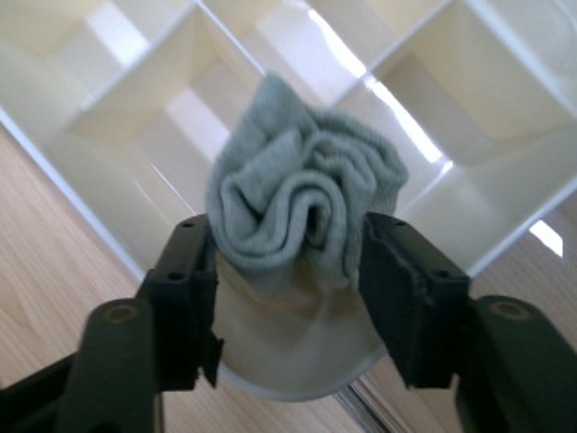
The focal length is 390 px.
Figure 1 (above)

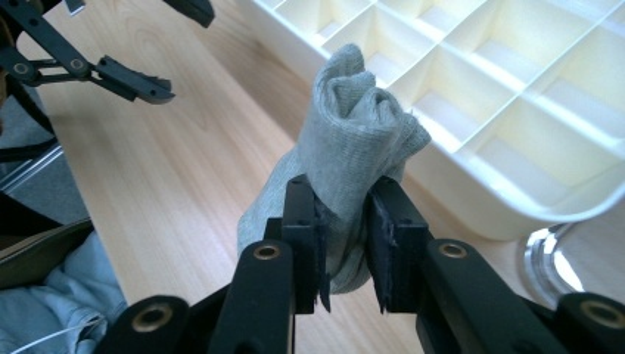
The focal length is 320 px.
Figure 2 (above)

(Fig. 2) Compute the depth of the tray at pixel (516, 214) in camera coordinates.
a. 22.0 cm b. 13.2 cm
b.

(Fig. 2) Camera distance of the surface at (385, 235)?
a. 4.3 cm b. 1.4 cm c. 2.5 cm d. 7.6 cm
d.

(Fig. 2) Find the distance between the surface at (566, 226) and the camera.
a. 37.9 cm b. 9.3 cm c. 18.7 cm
c.

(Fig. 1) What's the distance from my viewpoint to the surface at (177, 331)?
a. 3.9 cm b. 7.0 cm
b.

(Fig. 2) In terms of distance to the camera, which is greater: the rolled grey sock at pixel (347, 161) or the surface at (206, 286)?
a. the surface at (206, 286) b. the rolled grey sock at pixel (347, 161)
a.

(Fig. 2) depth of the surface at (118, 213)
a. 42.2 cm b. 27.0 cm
b.

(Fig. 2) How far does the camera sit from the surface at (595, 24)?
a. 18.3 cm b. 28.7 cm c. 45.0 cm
a.

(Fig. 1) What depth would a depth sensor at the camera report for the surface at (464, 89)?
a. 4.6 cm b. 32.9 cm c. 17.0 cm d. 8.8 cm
c.

